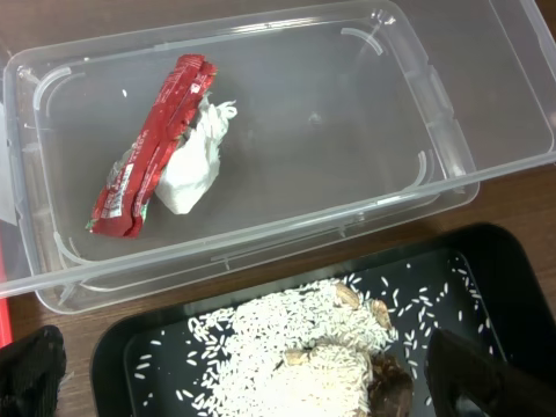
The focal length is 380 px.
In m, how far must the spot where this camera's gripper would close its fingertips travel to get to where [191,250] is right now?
0.064

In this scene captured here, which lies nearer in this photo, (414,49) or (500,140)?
(500,140)

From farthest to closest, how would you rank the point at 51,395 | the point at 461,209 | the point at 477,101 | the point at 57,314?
the point at 461,209 > the point at 477,101 > the point at 57,314 > the point at 51,395

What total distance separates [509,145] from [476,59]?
0.061 m

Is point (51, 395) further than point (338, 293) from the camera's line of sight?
No

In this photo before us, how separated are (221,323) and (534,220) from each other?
250 millimetres

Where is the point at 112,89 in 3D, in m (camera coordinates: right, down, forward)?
(-0.119, -0.086, 0.260)

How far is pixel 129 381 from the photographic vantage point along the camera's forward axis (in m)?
0.217

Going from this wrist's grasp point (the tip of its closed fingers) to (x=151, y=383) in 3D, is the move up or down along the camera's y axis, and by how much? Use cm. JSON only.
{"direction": "down", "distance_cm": 7.1}

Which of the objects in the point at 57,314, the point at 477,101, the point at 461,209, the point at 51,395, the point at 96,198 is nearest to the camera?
the point at 51,395

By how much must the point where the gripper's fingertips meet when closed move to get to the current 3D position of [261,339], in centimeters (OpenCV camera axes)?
(-0.2, 4.8, 14.2)

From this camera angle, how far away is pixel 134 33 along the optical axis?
269 millimetres

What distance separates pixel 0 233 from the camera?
0.183 meters

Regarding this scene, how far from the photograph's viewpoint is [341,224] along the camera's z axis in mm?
267

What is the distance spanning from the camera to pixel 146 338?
0.735ft

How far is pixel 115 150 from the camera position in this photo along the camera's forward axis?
0.249 metres

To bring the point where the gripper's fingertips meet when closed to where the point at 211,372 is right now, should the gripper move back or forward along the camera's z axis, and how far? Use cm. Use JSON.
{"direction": "forward", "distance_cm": 13.2}

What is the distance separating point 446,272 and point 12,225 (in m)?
0.280

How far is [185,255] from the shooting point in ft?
0.495

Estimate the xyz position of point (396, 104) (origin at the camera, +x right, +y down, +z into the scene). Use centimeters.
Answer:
(9.3, -8.2, 30.6)

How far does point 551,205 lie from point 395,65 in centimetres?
16.5

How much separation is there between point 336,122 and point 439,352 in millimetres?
223

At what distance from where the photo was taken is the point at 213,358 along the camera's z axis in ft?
0.751

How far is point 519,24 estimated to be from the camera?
222 millimetres

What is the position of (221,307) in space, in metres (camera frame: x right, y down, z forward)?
(-0.036, 0.063, 0.237)

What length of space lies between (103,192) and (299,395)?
17.2 cm
